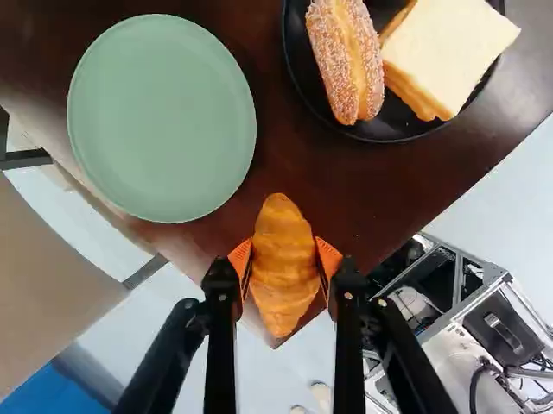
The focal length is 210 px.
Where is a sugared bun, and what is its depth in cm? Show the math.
Position in the image: (337, 65)
Edge pixels: (318, 67), (380, 47)
Span in pixels = sqrt((380 - 318)**2 + (67 - 47)**2) = 65 px
Physical span ~ 6.2 cm
Distance = focal length * physical span / span in pixels = 210 * 6.2 / 65 = 20.0 cm
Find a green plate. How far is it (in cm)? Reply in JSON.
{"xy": [162, 117], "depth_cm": 27.3}
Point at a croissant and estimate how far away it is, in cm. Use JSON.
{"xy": [281, 268], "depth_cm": 16.6}
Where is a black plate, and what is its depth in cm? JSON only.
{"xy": [384, 133], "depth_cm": 26.5}
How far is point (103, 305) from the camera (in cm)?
44.6
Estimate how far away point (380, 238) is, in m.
0.301
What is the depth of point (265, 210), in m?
0.173
